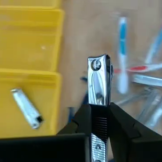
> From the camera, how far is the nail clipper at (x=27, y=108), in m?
0.245
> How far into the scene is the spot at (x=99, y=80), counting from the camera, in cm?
9.6
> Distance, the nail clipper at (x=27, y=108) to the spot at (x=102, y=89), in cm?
18.7
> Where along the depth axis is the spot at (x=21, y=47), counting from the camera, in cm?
28.8
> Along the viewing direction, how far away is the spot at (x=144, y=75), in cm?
25.2
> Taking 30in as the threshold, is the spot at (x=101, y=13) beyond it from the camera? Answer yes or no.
No
